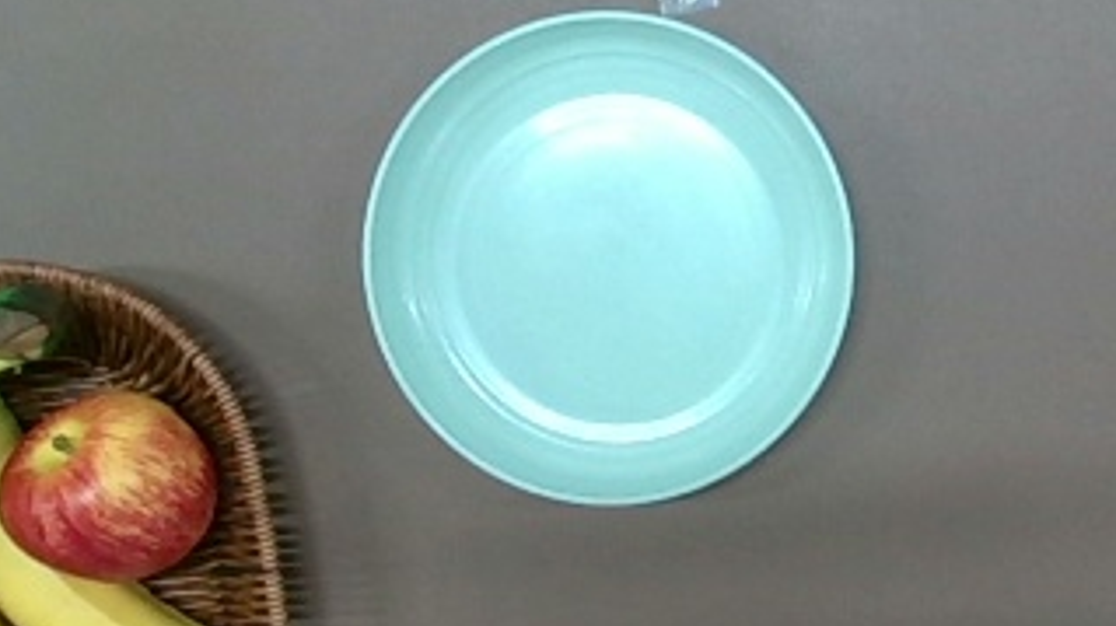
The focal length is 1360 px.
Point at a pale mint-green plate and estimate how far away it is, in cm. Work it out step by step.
Pixel: (606, 225)
Edges: (608, 12), (608, 501)
Apparent size = 501 - 12 = 489 px
Physical size ~ 19.8 cm
Depth = focal length * physical size / apparent size = 1360 * 19.8 / 489 = 55.1 cm
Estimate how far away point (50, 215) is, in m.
0.579
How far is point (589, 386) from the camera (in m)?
0.562
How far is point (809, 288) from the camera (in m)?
0.551
